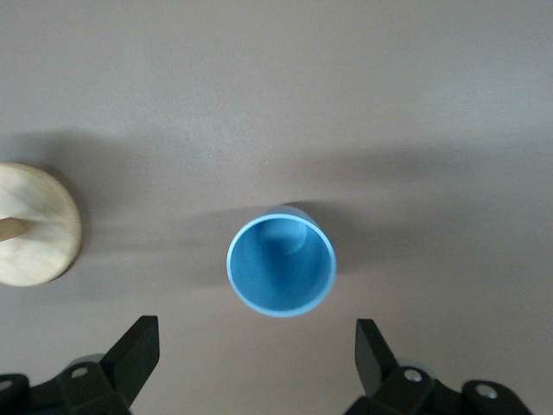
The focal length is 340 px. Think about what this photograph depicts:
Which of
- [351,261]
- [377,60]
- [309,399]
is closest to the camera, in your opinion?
[377,60]

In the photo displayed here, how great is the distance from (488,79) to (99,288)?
1.479ft

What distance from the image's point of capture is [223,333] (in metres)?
0.37

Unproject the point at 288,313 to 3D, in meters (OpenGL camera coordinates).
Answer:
(0.007, -0.076, -0.249)

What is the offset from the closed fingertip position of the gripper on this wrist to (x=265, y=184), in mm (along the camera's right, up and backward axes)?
(-3, 89, -175)

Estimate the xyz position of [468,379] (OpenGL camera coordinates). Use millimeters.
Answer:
(213, -189, -373)

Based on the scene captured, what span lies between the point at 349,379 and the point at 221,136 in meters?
0.30

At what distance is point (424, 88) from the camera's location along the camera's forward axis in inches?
12.56

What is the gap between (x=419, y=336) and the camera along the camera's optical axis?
365mm

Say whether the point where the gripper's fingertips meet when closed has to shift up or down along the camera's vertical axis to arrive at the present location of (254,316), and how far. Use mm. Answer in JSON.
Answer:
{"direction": "down", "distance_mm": 53}

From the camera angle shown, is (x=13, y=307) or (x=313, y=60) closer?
(x=313, y=60)

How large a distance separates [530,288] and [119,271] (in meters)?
0.44

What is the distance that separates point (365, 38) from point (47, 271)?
0.40 meters

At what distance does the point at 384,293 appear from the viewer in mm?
358

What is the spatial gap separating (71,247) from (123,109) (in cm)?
15.2

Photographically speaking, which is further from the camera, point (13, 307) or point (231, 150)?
point (13, 307)

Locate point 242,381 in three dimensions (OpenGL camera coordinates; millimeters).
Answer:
(-42, -195, -381)

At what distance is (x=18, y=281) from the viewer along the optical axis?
35.1 cm

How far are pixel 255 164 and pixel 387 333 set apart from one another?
23.2cm

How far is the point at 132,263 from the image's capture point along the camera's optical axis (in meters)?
0.36

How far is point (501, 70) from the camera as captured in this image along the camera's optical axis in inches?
12.37

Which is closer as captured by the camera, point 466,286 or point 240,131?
point 240,131

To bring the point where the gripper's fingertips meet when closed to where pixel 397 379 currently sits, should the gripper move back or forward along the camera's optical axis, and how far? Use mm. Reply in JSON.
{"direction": "back", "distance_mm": 61}

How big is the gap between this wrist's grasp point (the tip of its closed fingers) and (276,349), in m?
0.23

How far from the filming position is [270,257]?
0.34 meters

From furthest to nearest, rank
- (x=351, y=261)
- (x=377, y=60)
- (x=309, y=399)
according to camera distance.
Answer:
(x=309, y=399), (x=351, y=261), (x=377, y=60)

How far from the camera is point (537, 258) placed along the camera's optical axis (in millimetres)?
346
